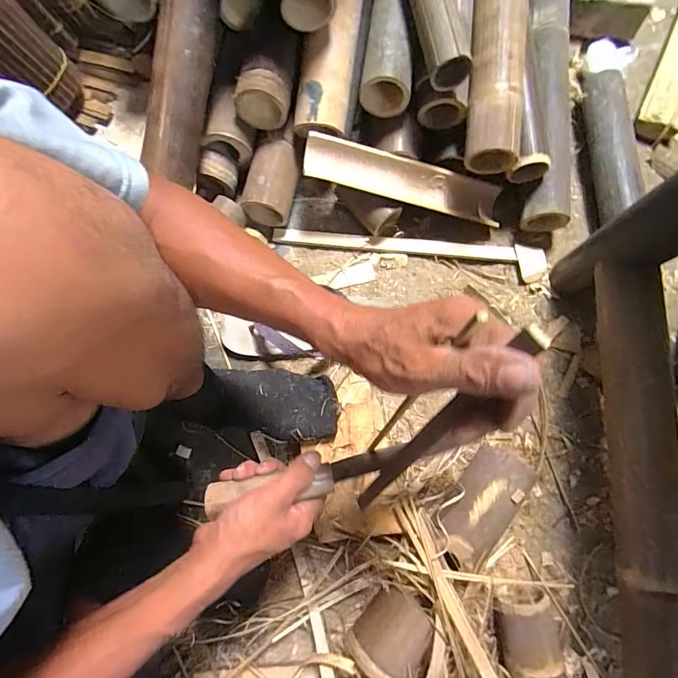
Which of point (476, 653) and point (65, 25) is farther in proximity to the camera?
point (65, 25)

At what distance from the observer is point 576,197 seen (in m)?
0.633

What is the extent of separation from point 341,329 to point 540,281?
45.3cm

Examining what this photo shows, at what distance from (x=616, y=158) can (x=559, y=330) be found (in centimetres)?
25.5

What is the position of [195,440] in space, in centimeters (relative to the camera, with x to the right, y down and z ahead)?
(-20.2, 14.2, 55.8)

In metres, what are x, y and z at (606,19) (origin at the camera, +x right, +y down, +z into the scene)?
(0.425, -0.508, 0.642)

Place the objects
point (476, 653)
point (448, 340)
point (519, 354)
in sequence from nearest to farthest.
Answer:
point (519, 354) → point (448, 340) → point (476, 653)

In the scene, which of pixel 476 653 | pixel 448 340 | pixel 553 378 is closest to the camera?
pixel 448 340

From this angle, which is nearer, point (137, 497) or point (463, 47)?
point (463, 47)

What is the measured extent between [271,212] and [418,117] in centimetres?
24.7

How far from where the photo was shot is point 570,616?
50.2cm

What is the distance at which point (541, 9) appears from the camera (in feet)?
2.007

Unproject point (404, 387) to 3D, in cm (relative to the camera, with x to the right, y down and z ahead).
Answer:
(4.0, 3.0, 24.3)

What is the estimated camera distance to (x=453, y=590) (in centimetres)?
47.0

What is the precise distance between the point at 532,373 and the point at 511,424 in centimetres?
4.1

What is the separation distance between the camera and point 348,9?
520 mm

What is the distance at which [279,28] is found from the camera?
58.1 centimetres

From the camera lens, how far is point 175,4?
469 millimetres

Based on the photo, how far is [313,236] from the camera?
620mm

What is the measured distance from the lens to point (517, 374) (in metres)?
0.202

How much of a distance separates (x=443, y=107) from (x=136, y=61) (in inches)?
17.63

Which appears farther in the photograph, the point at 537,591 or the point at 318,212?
the point at 318,212

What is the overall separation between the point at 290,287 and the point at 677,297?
614 millimetres
